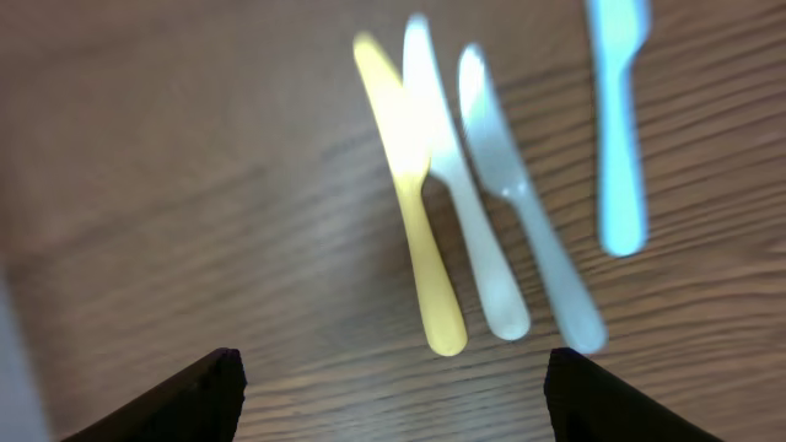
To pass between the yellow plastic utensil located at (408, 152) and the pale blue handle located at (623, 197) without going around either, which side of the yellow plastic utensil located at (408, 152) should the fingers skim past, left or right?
right
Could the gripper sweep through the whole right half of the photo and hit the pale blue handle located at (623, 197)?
yes
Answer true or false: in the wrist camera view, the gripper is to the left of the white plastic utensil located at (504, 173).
true
